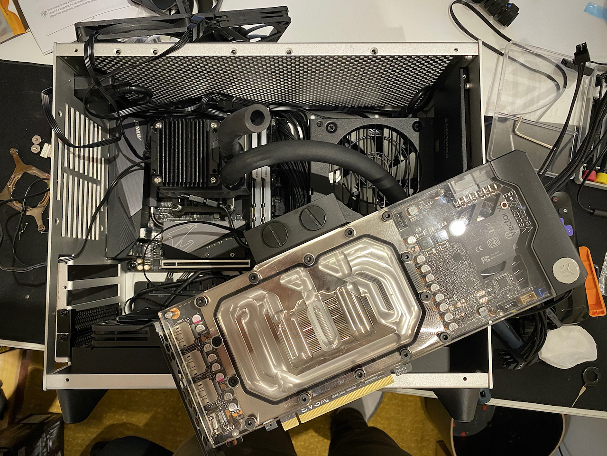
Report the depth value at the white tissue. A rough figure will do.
49 cm
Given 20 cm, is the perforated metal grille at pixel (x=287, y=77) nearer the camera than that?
No
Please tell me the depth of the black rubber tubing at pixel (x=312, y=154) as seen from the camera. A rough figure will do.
35 cm
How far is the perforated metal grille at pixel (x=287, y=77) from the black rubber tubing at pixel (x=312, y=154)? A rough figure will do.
9 cm
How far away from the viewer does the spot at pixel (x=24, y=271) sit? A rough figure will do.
51 cm
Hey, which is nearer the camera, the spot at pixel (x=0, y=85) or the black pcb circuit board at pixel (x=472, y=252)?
The black pcb circuit board at pixel (x=472, y=252)
